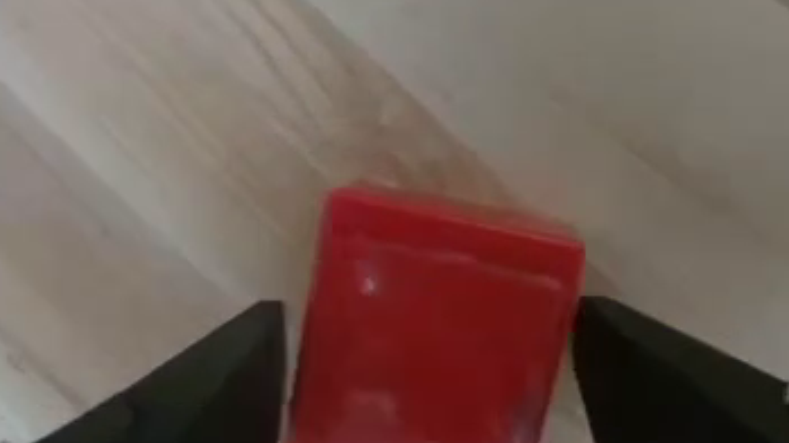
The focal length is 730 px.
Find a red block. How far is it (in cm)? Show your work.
Location: (446, 279)
Opposite edges: (298, 388), (538, 431)
Span in pixels = sqrt((538 - 298)^2 + (431 - 388)^2) = 244 px
Actual span ≈ 3.3 cm
Distance from the camera = focal length * actual span / span in pixels = 730 * 3.3 / 244 = 9.9 cm
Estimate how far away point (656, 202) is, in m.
0.11
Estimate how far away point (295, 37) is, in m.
0.11
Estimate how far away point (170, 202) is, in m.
0.12
